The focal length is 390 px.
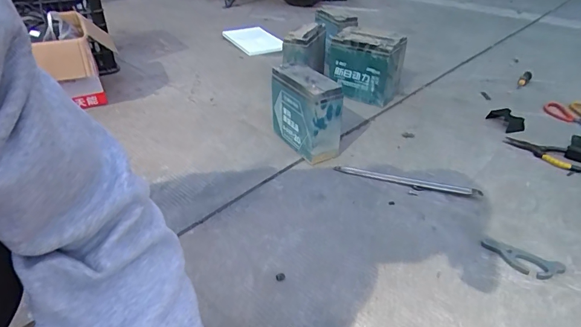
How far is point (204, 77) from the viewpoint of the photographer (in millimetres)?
1222

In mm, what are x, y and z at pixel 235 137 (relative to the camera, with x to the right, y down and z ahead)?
(-132, -63, 936)

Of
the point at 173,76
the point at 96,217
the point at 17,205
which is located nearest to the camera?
the point at 17,205

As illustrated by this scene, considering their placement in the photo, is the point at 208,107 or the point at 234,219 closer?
the point at 234,219

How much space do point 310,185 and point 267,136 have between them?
0.217 metres

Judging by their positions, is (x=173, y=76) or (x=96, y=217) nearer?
(x=96, y=217)

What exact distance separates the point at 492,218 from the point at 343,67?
1.789 feet

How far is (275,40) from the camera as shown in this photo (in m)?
1.422

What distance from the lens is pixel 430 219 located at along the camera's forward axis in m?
0.707

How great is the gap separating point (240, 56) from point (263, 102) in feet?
1.306

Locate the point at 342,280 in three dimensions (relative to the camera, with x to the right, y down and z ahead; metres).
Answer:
(0.079, 0.178, 0.592)

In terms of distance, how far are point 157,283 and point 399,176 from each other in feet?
2.028

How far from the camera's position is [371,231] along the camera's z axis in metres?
0.675

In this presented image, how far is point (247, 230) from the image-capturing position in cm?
68.5

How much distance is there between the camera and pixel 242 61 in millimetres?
1349

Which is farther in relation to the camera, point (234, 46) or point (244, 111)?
point (234, 46)

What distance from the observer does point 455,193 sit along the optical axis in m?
0.766

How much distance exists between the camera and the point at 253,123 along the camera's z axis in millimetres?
987

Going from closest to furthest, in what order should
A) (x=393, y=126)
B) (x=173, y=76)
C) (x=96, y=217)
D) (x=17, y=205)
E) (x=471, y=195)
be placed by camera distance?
(x=17, y=205), (x=96, y=217), (x=471, y=195), (x=393, y=126), (x=173, y=76)

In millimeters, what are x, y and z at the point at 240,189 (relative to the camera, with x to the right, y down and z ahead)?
(-98, 52, 770)

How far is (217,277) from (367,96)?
67.7cm

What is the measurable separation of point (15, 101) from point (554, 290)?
2.284 feet

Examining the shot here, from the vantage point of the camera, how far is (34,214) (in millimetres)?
215
